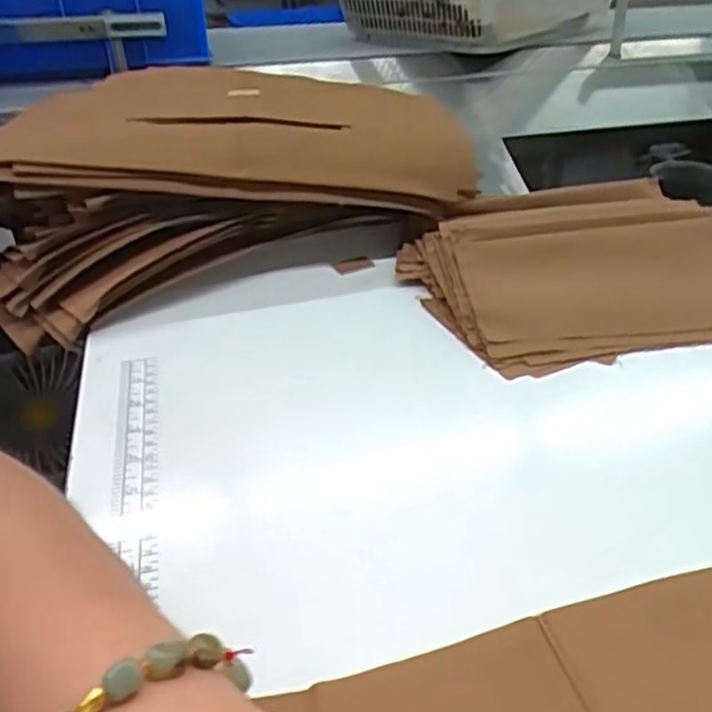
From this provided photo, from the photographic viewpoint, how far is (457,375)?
17.60 inches

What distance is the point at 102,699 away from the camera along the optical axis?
185mm

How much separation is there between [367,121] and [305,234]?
0.115 m

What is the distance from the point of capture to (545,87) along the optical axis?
1017 mm

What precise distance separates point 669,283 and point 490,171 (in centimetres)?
42.9

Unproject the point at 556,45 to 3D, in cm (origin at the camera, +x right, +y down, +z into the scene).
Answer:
(30.0, -46.4, 100.8)

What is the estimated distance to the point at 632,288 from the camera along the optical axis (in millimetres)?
468

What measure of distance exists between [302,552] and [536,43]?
2.705 feet

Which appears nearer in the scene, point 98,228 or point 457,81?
point 98,228

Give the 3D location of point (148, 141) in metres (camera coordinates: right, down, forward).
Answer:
(-0.163, -0.169, 0.543)

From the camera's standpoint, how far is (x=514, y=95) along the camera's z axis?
0.990 meters

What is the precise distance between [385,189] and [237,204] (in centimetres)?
12.3

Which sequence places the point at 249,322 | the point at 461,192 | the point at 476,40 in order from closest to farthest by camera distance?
1. the point at 249,322
2. the point at 461,192
3. the point at 476,40

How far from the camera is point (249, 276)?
0.543 meters

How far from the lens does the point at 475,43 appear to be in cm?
91.1

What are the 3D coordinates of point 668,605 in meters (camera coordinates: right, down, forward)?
(0.129, 0.103, 0.279)

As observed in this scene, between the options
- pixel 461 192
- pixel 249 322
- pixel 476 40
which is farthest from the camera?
pixel 476 40

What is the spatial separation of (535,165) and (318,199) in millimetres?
524

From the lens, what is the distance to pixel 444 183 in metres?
0.559

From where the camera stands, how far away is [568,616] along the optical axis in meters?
0.276

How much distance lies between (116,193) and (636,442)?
41.0 cm

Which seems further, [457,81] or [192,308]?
[457,81]
